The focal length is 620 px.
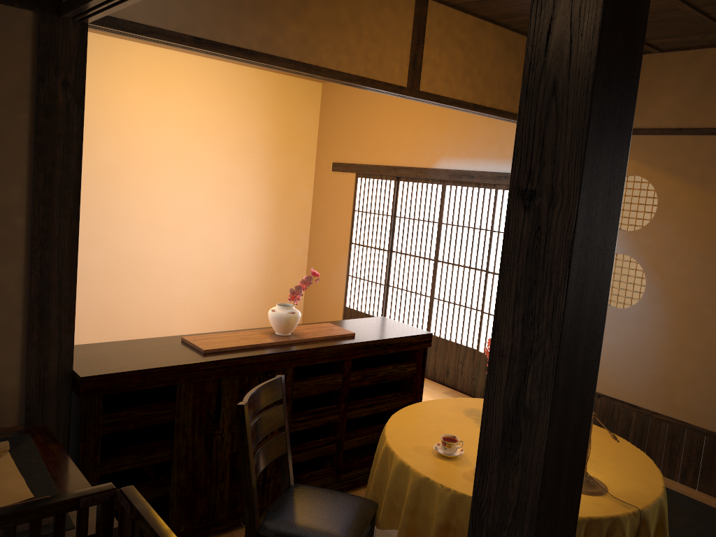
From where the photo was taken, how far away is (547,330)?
0.79m

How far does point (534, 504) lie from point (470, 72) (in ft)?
11.9

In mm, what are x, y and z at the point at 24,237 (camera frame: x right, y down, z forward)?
(-1353, -54, 2518)

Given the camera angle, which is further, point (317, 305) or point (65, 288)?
point (317, 305)

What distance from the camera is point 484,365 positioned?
5732mm

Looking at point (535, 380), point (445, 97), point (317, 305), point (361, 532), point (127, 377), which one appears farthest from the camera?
point (317, 305)

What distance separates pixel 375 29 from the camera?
3.51 metres

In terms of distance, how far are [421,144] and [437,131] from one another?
0.23 m

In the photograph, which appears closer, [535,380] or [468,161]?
[535,380]

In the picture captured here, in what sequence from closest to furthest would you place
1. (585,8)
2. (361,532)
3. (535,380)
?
(585,8) → (535,380) → (361,532)

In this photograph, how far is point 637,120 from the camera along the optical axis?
463cm

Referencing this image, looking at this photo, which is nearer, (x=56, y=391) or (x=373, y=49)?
(x=56, y=391)

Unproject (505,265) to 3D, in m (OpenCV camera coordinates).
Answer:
(0.20, 0.02, 0.84)

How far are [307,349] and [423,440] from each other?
81 centimetres

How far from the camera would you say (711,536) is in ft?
12.1

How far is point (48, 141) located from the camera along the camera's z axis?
2.51 metres

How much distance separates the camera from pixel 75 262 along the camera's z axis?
2.65m

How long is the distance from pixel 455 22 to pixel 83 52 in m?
2.31

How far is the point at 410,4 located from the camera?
12.0 feet

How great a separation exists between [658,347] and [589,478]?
7.29 ft

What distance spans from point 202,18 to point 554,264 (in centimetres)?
253

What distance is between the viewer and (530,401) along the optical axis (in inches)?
31.8

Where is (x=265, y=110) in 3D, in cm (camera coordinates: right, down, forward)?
(-107, -161, 715)
